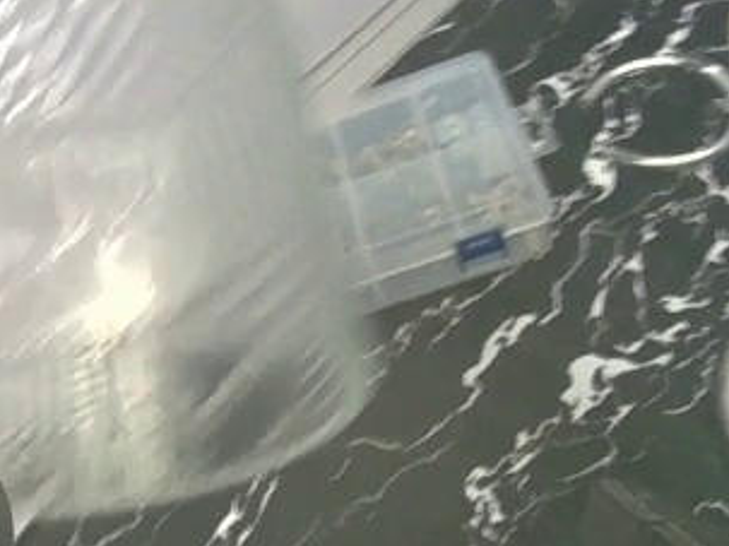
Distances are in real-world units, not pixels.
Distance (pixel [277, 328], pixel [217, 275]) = 9 millimeters
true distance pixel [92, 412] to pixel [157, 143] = 32 millimeters
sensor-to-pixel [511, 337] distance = 557 millimeters
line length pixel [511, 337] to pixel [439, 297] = 51 millimeters
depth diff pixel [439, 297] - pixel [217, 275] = 473 millimeters
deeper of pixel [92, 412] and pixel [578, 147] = Pixel [578, 147]
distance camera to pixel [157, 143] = 118 millimeters
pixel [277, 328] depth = 115 millimeters
